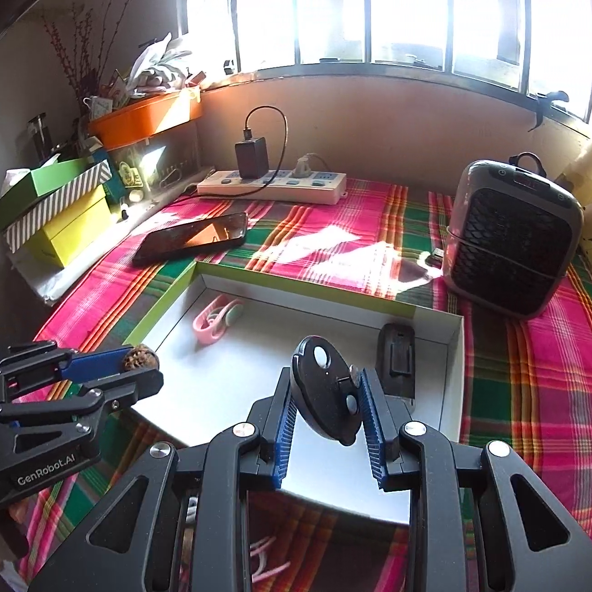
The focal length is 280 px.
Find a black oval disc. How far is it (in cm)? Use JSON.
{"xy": [324, 391], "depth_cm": 10.1}
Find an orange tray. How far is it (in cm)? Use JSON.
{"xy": [145, 116], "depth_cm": 34.3}
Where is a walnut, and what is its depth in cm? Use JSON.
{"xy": [141, 358], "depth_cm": 14.2}
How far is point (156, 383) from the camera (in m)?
0.139
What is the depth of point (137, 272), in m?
0.298
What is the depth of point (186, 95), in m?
0.394
